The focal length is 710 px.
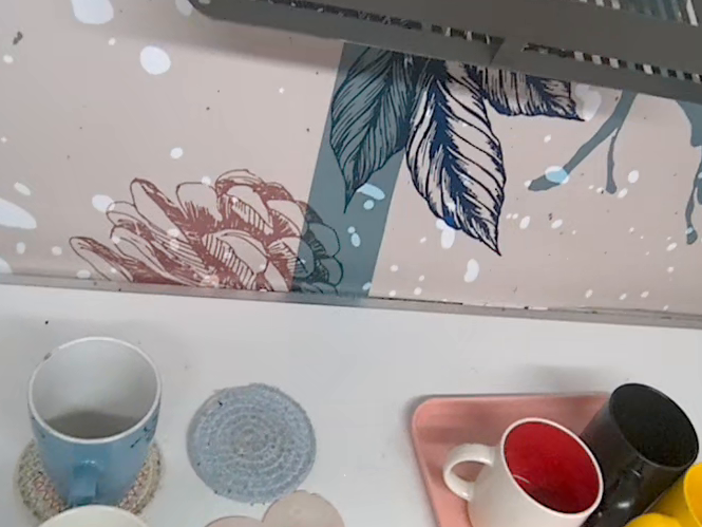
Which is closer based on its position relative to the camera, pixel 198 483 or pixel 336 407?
pixel 198 483

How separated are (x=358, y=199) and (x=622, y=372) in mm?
341

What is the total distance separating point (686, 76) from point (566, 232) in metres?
0.293

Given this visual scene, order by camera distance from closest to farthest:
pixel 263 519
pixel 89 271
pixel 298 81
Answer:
pixel 263 519 → pixel 298 81 → pixel 89 271

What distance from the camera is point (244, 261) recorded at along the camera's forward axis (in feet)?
2.391

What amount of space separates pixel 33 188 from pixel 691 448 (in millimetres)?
603

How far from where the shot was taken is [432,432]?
2.124 feet

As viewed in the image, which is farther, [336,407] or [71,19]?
[336,407]

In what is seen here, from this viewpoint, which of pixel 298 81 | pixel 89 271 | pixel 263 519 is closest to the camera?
pixel 263 519

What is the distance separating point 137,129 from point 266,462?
0.288 m

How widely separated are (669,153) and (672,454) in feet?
0.989

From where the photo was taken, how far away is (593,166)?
0.741 metres

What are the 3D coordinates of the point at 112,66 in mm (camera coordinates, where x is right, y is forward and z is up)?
(-192, 585, 147)

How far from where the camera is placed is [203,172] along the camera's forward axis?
66.0 centimetres

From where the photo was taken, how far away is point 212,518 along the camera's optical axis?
536 millimetres

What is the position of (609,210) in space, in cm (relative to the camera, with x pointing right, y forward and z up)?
(28.3, 78.2, 5.2)

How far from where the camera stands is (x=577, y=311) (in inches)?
34.22

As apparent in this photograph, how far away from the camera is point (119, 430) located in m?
0.510

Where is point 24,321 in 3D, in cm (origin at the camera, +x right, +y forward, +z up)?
(-28.4, 62.1, -4.8)

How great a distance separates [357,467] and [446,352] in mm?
175

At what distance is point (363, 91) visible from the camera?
0.643m

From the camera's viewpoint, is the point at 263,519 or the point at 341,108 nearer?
the point at 263,519

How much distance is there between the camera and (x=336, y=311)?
72.8cm
